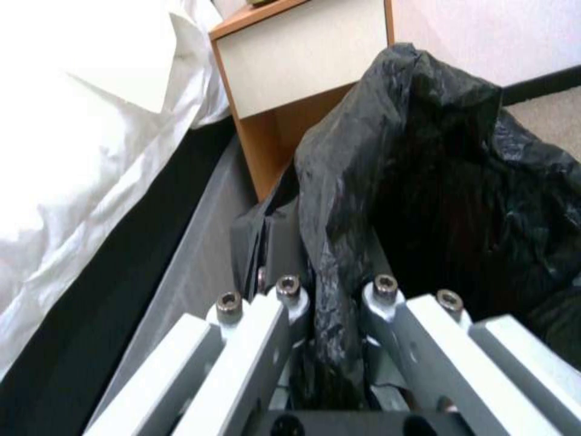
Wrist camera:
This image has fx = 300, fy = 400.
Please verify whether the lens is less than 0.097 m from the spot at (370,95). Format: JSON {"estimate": false}
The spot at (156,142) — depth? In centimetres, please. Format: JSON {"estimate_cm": 49.3}
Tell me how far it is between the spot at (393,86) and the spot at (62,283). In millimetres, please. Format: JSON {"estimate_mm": 387}
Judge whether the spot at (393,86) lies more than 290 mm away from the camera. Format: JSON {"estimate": false}
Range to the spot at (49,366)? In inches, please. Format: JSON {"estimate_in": 13.2}
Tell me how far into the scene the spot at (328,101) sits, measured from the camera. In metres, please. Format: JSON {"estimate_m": 1.001}
